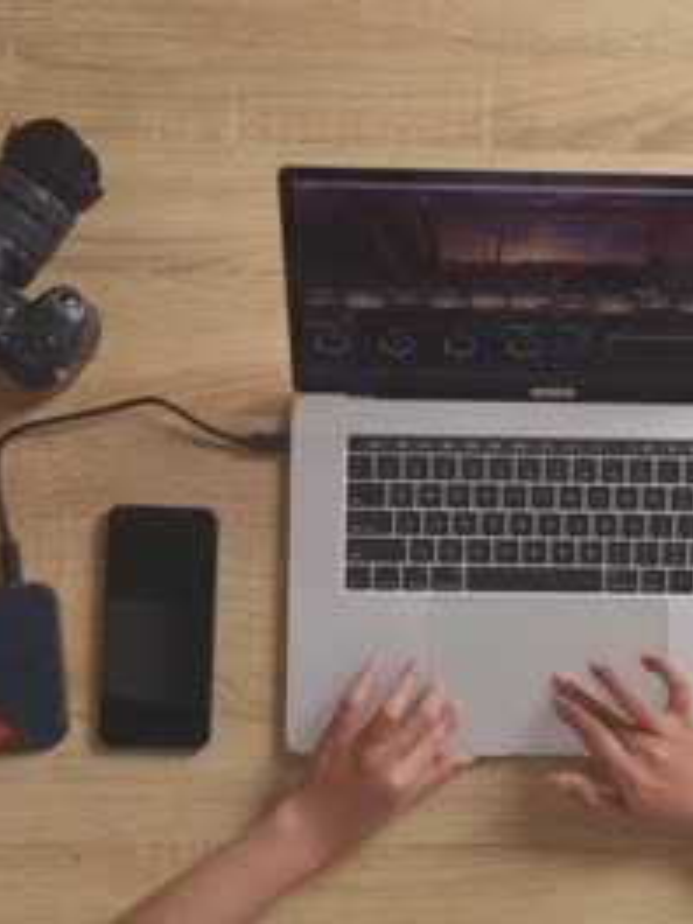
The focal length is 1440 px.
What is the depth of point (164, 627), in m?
0.999
